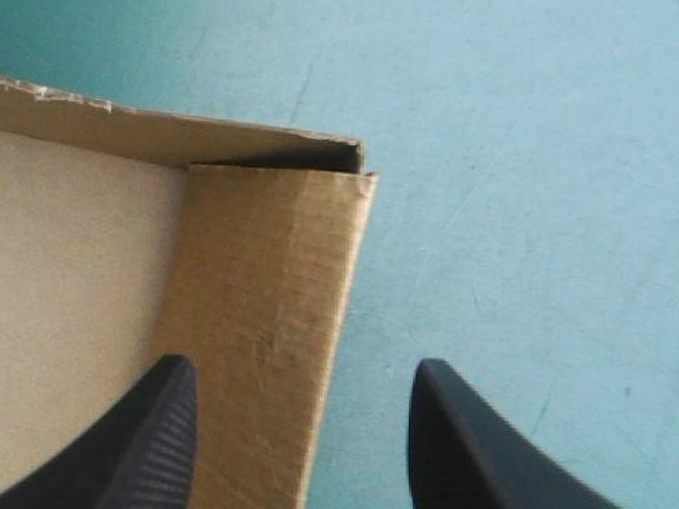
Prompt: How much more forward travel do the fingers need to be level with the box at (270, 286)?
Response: around 81 millimetres

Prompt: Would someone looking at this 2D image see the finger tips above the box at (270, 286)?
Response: no

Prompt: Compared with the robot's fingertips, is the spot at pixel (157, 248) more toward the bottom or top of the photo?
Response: top

